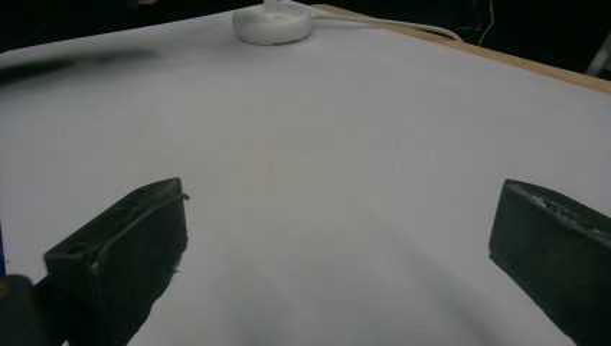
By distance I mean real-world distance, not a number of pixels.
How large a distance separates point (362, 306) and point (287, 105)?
20.7 cm

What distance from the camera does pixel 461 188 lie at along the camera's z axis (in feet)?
0.716

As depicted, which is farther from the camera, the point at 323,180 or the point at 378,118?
the point at 378,118

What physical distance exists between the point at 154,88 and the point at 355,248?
0.285 m

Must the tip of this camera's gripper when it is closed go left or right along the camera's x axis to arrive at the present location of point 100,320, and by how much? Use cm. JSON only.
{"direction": "left", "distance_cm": 4.7}

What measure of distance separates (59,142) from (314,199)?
0.758ft

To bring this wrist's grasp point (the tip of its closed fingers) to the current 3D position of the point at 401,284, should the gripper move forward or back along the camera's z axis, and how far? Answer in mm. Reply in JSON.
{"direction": "forward", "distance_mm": 51}

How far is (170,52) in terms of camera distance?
1.392 feet

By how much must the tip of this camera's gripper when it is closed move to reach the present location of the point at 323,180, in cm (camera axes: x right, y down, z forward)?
(0.4, -0.1, 11.4)

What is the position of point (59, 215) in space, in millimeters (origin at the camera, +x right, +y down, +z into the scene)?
(-161, 28, 204)

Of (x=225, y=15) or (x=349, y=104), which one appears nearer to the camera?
(x=349, y=104)

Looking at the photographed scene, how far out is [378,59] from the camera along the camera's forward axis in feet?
1.301

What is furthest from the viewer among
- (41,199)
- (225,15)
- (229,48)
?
(225,15)

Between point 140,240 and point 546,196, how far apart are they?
97mm

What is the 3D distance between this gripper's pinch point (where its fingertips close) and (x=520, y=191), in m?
0.057

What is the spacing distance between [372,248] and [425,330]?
0.050m

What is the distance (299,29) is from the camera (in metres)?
0.436

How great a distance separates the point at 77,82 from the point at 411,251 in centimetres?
39.7

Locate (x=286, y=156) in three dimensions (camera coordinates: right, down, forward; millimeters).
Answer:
(-15, -13, 248)

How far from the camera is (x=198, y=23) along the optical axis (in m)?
0.525

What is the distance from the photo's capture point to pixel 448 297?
0.158m

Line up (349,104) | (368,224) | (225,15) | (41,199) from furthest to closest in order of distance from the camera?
1. (225,15)
2. (349,104)
3. (41,199)
4. (368,224)

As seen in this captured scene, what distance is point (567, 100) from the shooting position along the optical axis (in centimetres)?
31.1

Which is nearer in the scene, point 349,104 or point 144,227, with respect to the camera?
point 144,227

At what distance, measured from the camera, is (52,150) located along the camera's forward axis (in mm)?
260

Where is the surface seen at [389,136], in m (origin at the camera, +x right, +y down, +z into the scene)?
(0.072, -0.031, 0.268)

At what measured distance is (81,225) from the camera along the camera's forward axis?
0.196m
